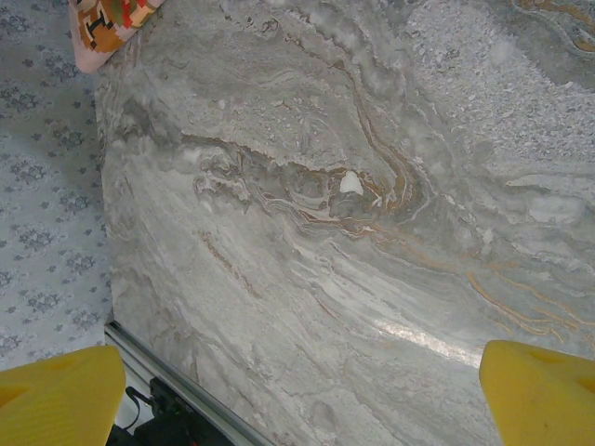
the pink t-shirt located at (x=107, y=23) camera distance = 46.4 cm.
pixel (x=307, y=213) depth (from camera) = 31.8 cm.
lens-to-pixel (x=207, y=404) distance = 48.6 cm.
more distant of pixel (x=47, y=318) / pixel (x=361, y=174) = Pixel (x=47, y=318).
spatial distance pixel (x=47, y=318) to the pink t-shirt located at (x=107, y=23) = 51.6 cm.
pixel (x=327, y=13) observed depth = 27.6 cm.
pixel (x=408, y=265) depth value = 25.8 cm.
